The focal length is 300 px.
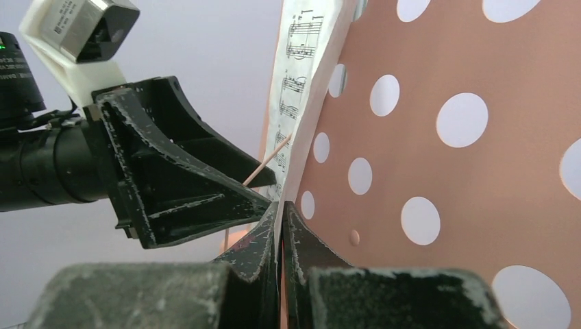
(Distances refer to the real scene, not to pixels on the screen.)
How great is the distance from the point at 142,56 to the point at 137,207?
495 mm

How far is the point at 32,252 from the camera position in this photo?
2.029 feet

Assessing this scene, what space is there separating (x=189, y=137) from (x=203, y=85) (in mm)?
450

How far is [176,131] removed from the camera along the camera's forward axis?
23.3 centimetres

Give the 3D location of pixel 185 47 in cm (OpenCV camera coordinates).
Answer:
(-21.4, -24.1, 59.8)

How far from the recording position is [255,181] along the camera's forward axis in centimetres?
24.7

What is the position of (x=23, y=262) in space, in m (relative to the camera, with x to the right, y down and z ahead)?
(-0.564, 0.202, 0.619)

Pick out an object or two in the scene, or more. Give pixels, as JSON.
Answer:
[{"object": "desk", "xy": [508, 206]}]

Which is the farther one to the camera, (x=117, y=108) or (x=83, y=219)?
(x=83, y=219)

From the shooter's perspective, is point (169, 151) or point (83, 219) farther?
point (83, 219)

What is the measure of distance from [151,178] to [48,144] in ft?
0.245

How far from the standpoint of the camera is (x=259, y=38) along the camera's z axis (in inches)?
26.05

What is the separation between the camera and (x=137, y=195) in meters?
0.177

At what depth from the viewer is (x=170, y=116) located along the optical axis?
0.753ft

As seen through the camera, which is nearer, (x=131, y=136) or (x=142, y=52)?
(x=131, y=136)

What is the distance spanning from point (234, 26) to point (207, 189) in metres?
0.543

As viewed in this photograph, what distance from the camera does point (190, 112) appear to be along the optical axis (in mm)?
233

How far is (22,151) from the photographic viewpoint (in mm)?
191
